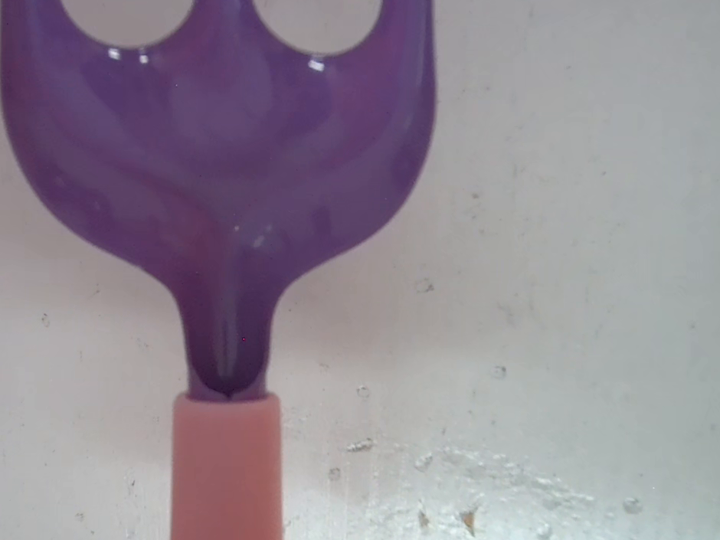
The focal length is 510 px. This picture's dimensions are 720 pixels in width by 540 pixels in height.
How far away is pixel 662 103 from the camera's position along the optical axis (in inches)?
5.79

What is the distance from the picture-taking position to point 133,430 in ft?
0.52

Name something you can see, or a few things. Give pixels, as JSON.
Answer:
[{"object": "purple hand rake", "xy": [217, 128]}]

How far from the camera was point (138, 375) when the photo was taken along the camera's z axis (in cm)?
15.6

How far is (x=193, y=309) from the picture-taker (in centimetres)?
8.0

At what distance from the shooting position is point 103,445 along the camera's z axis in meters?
0.16

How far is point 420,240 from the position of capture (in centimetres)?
15.1

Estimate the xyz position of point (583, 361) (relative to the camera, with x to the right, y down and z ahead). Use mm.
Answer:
(54, 23, 151)

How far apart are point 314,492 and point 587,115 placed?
11.9 centimetres

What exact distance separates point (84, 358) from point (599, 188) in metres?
0.16

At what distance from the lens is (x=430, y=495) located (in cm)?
15.5

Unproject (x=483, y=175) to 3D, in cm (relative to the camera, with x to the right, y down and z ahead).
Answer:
(2.9, -2.2, 14.9)

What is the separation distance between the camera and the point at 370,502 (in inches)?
6.13

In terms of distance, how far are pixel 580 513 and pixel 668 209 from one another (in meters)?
0.08

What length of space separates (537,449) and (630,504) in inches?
0.99
